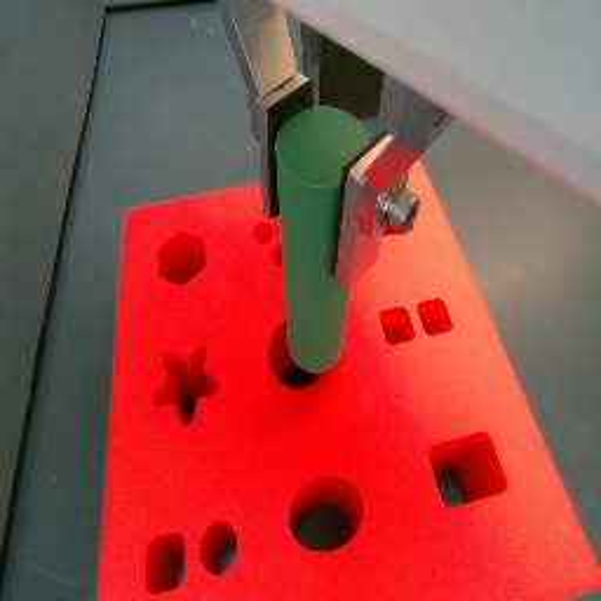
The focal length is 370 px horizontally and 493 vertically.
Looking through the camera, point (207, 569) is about 17.5 cm away.
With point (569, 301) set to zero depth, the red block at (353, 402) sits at -8.9 cm.
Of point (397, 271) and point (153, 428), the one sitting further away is point (397, 271).
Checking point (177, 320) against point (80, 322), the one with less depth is point (177, 320).
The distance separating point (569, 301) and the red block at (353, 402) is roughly 21.3 cm.
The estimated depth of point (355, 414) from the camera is 20.2 cm.
